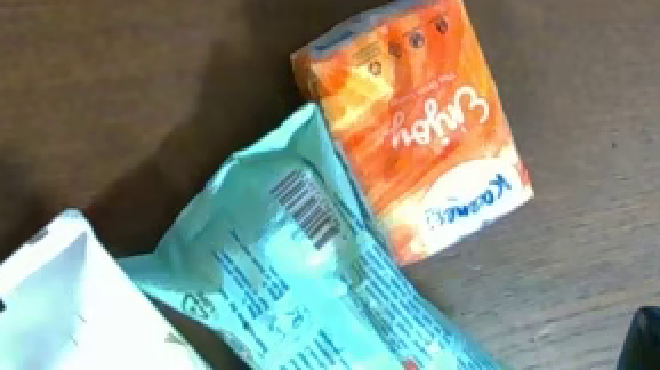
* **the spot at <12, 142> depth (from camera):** 22 cm
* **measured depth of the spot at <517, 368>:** 29 cm
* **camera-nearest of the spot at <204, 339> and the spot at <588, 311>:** The spot at <204, 339>
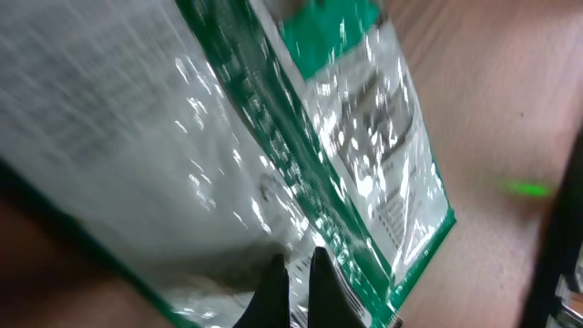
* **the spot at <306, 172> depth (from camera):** 10 cm
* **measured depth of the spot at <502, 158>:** 23 cm
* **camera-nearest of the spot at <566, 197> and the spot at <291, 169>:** The spot at <291, 169>
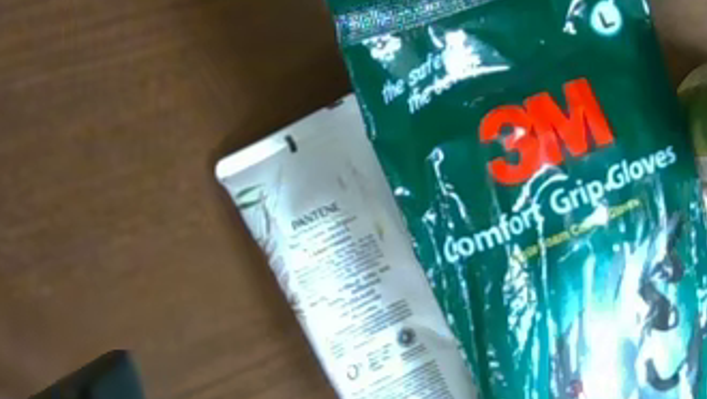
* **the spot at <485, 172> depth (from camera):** 26 cm
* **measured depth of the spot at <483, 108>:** 26 cm
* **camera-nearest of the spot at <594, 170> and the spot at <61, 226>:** The spot at <594, 170>
